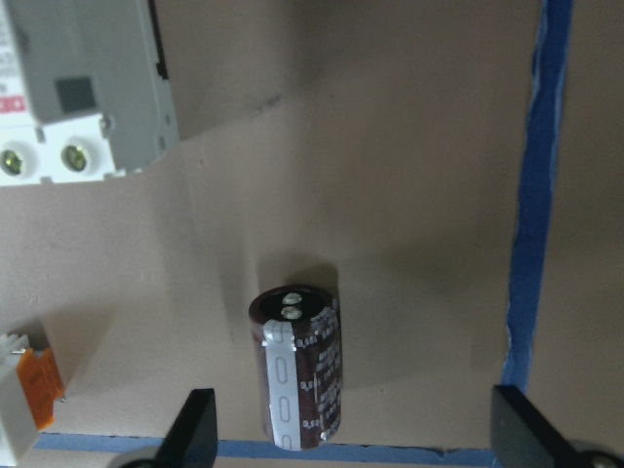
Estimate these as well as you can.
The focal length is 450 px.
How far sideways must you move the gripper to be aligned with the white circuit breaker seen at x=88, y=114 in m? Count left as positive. +0.064
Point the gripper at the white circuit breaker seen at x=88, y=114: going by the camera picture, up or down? up
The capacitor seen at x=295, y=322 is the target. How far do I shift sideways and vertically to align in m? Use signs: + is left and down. (+0.018, -0.031)
